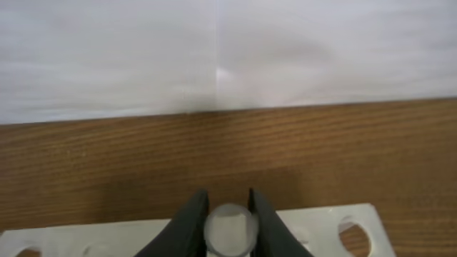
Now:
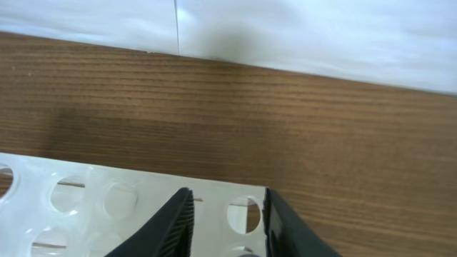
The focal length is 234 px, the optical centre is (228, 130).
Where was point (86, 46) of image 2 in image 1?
[130, 119]
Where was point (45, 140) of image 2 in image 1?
[107, 217]
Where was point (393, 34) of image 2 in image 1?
[415, 51]
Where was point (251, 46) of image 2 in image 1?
[285, 89]
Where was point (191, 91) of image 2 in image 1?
[238, 141]
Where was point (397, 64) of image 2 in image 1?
[424, 77]
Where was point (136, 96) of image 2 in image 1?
[186, 156]
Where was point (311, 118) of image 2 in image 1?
[359, 143]
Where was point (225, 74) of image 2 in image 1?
[264, 119]
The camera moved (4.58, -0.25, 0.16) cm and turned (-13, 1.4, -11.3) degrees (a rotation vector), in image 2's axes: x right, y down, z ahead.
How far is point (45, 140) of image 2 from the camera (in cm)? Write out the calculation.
Same point in image 1: (107, 217)
Lens distortion: small
Corrected for the turn = (107, 217) rotated by (13, -1.4, 11.3) degrees = (96, 137)
Shift in x = 96 − 45 = 51 px
Pixels from centre = 96 − 228 = -132 px
Depth = (focal length × move right − pixels from centre × move ahead) / shift = (234 × 4.58 − (-132) × 0.16) / 51 = (1071.72 − (-21.12)) / 51 = 1092.84 / 51 = 21.4 cm
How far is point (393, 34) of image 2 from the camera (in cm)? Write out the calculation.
Same point in image 1: (415, 51)
Lens distortion: small
Corrected for the turn = (415, 51) rotated by (13, -1.4, 11.3) degrees = (440, 31)
Shift in x = 440 − 393 = 47 px
Pixels from centre = 440 − 228 = 212 px
Depth = (focal length × move right − pixels from centre × move ahead) / shift = (234 × 4.58 − 212 × 0.16) / 47 = (1071.72 − 33.92) / 47 = 1037.8 / 47 = 22.1 cm
